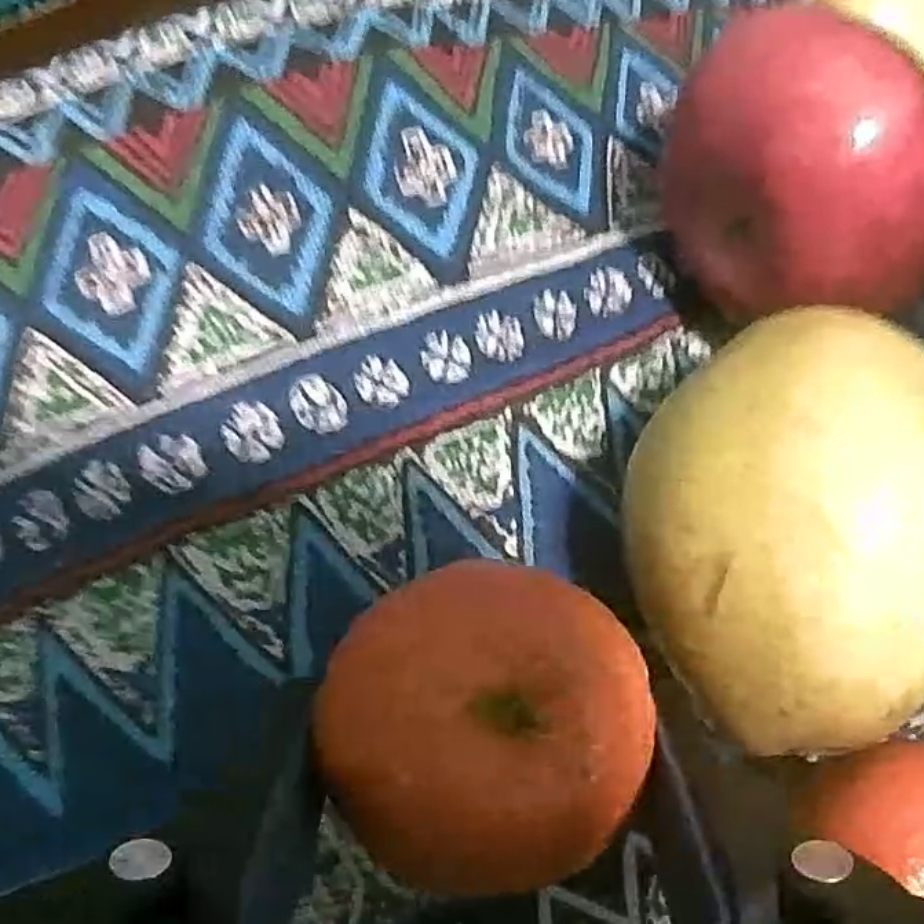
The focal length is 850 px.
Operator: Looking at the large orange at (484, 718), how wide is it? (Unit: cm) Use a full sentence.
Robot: Edge to edge, the large orange at (484, 718) spans 4.1 centimeters.
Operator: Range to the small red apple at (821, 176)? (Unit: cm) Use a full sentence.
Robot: The photo places the small red apple at (821, 176) at a depth of 13.7 centimeters.
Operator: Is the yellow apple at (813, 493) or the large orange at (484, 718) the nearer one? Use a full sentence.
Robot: Comparing the yellow apple at (813, 493) with the large orange at (484, 718), the nearer to the camera is the large orange.
